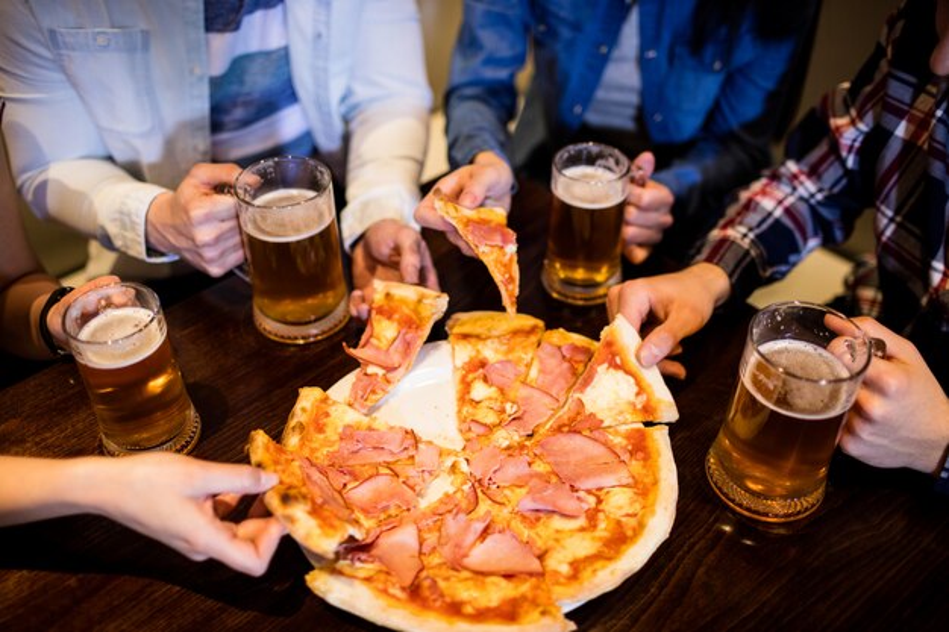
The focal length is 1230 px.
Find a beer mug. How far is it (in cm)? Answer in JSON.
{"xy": [787, 411], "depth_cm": 83.9}
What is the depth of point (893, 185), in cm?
110.8
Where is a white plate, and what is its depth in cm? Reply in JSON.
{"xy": [419, 397], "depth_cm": 97.9}
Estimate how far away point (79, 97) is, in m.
1.17
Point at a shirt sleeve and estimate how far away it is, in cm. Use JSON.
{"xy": [805, 187], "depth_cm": 117.4}
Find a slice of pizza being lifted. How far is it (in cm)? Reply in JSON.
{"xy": [616, 387], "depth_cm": 96.1}
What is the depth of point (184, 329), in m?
1.05
